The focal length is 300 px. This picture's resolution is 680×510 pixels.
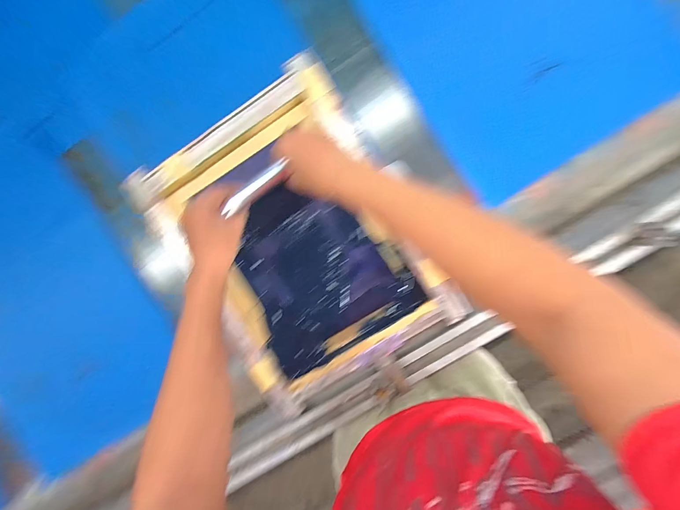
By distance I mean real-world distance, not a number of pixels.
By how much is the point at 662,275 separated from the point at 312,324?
1487 mm

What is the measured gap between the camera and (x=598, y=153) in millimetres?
502

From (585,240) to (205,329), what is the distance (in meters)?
0.611

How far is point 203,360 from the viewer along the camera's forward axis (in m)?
0.316

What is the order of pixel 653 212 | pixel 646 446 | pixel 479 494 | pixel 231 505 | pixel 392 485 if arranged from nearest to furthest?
pixel 646 446, pixel 479 494, pixel 392 485, pixel 653 212, pixel 231 505

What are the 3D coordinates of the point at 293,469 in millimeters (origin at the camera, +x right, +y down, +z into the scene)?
(-244, 1127, 1568)

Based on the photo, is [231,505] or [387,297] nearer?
[387,297]

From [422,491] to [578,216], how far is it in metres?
0.501

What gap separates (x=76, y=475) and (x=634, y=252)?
1.099 meters

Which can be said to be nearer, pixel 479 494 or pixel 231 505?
pixel 479 494

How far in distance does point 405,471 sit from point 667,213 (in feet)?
1.776

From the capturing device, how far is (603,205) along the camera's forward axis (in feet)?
1.680

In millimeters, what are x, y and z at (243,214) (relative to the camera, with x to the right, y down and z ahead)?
(-137, -57, 421)

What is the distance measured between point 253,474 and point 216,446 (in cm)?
28.0

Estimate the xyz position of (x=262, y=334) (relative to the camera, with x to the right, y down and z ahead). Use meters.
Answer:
(-0.139, 0.143, 0.536)

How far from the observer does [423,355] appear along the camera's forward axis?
19.98 inches

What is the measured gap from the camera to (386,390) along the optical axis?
498 mm

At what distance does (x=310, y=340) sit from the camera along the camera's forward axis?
530 millimetres

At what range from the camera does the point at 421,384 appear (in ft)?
1.790

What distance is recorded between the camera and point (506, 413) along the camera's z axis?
0.386 metres

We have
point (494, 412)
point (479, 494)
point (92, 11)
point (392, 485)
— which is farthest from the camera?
point (92, 11)

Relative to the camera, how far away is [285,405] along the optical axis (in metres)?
0.529
